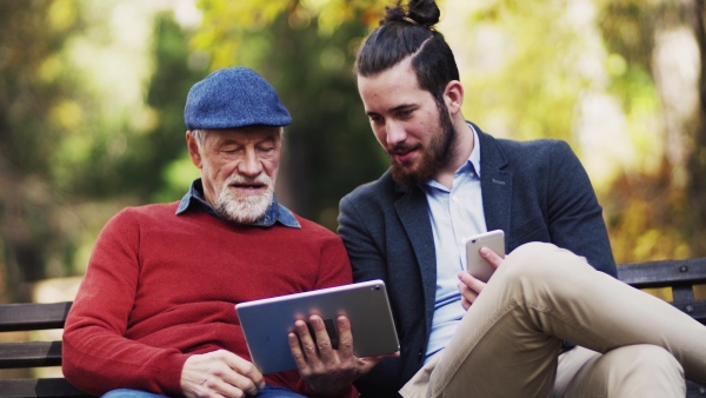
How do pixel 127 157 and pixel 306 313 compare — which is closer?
pixel 306 313

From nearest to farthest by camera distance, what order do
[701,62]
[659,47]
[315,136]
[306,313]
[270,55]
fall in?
[306,313] < [701,62] < [659,47] < [270,55] < [315,136]

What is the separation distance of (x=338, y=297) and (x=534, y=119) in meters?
6.44

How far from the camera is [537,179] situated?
13.3 feet

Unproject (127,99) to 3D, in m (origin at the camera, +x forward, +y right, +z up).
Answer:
(12.37, -2.52, 1.11)

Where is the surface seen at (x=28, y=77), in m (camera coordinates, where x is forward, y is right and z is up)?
(13.05, -3.83, 1.44)

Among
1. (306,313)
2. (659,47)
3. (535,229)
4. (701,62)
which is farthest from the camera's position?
(659,47)

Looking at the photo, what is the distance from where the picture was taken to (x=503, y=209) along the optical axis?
3990mm

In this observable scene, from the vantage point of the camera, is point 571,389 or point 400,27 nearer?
point 571,389

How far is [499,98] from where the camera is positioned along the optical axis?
32.4 ft

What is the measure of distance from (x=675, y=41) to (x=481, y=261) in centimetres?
493

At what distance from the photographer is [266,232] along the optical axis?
4012 millimetres

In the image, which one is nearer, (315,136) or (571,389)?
(571,389)

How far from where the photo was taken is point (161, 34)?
45.6 ft

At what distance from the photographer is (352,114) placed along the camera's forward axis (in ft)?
47.8

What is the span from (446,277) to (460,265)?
0.23 ft

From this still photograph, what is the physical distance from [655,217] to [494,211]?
5147 millimetres

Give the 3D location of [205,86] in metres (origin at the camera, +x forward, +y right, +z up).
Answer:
(3.98, -0.53, 0.40)

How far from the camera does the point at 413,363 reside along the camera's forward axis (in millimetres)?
3895

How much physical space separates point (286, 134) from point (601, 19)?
5.72m

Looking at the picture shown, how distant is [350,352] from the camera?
3.46 m

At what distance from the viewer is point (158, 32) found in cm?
1360

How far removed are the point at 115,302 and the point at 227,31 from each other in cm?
391
